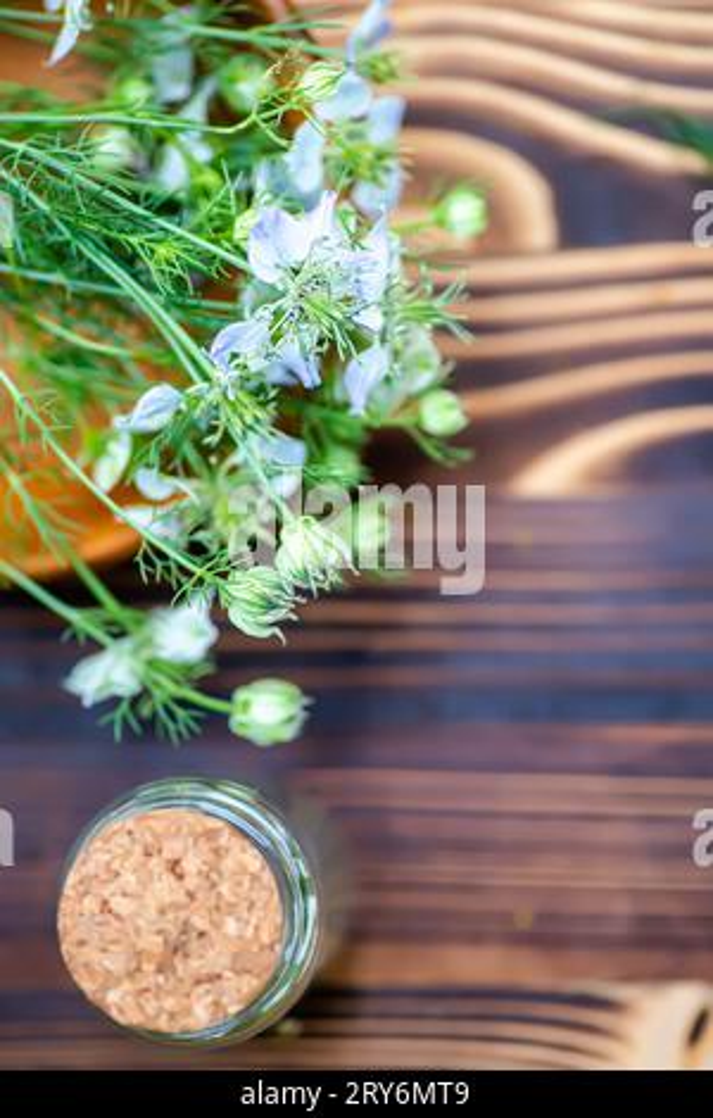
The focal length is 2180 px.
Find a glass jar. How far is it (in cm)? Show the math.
Location: (291, 878)
Opposite edges: (205, 779), (298, 997)
Size in the image = sqrt((298 - 205)**2 + (997 - 779)**2) = 237 px
Actual size ~ 4.4 cm
Depth = focal length * actual size / size in the image = 2180 * 4.4 / 237 = 40.5 cm
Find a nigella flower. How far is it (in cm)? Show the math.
Location: (319, 272)
Opposite edges: (264, 210), (371, 331)
Size in the image = sqrt((371 - 264)**2 + (331 - 210)**2) = 162 px
Actual size ~ 2.5 cm
Depth = focal length * actual size / size in the image = 2180 * 2.5 / 162 = 33.6 cm
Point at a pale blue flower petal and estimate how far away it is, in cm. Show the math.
Location: (288, 239)
Opposite edges: (250, 267), (336, 201)
Size in the image = sqrt((336 - 250)**2 + (267 - 201)**2) = 108 px
Actual size ~ 1.7 cm
Depth = focal length * actual size / size in the image = 2180 * 1.7 / 108 = 34.3 cm
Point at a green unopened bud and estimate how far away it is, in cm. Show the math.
Location: (269, 712)
Opposite edges: (231, 714), (307, 705)
Size in the image = sqrt((307 - 231)**2 + (714 - 705)**2) = 77 px
Actual size ~ 1.4 cm
Depth = focal length * actual size / size in the image = 2180 * 1.4 / 77 = 39.6 cm
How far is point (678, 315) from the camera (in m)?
0.43
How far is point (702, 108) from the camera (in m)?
0.42
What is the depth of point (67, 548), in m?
0.40
